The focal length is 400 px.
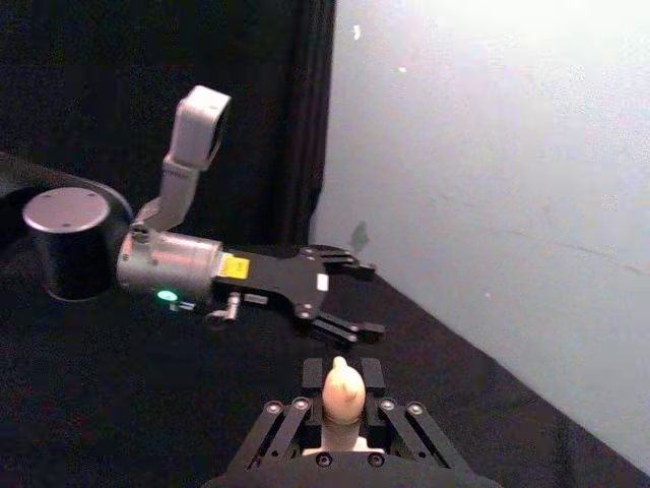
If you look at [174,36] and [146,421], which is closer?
[146,421]

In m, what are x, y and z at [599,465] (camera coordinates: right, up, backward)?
(0.259, -0.206, -0.370)

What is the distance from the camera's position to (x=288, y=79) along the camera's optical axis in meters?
0.901

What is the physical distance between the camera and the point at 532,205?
18.93 inches

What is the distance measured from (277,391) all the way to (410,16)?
629 mm

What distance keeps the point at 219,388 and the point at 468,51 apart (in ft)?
1.799

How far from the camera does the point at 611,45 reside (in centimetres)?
39.9

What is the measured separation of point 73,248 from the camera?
0.301 metres

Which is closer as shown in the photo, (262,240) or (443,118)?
(443,118)

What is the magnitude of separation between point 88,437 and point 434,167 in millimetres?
556

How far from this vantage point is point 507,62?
1.668ft

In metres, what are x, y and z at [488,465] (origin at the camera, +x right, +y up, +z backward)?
(0.149, -0.200, -0.358)

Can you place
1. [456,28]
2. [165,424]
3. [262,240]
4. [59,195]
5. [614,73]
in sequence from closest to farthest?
1. [59,195]
2. [165,424]
3. [614,73]
4. [456,28]
5. [262,240]

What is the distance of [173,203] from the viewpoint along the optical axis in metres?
0.290

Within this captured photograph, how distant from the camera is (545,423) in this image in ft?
1.368

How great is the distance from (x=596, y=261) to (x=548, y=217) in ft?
0.237

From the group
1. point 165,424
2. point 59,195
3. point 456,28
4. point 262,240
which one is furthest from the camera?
point 262,240

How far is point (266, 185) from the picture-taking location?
952 millimetres

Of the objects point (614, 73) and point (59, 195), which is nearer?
point (59, 195)

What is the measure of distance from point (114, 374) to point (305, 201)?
642mm

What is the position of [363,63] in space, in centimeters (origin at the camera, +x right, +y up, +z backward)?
(8.1, 36.6, -80.7)

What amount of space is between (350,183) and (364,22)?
0.322 meters

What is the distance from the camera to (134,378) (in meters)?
0.406
